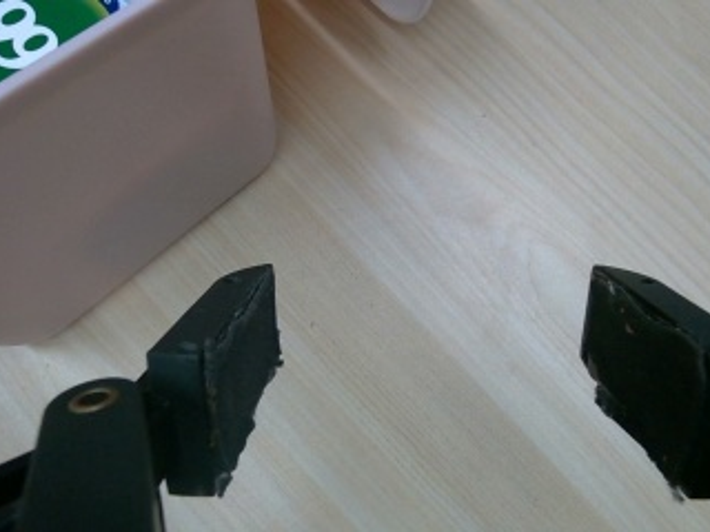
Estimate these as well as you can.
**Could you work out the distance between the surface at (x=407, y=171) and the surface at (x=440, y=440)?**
127 mm.

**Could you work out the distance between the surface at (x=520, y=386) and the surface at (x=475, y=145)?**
121 mm.

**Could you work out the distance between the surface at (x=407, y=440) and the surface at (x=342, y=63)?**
187 mm.

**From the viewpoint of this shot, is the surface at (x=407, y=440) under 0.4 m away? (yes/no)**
Yes.

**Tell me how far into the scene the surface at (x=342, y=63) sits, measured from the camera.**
249 mm.

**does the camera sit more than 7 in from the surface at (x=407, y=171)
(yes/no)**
Yes.

